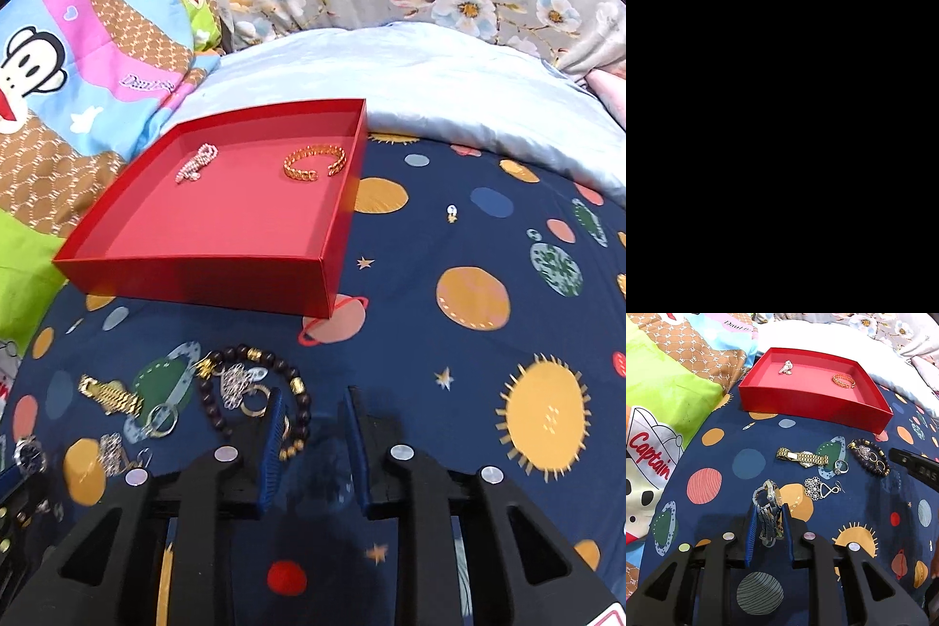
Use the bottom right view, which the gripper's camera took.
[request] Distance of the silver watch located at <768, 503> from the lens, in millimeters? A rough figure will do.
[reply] 117 mm
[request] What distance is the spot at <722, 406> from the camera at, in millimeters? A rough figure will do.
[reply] 235 mm
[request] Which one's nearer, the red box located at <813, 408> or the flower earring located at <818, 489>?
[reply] the flower earring
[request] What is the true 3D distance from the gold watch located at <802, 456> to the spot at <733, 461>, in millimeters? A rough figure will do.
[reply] 86 mm
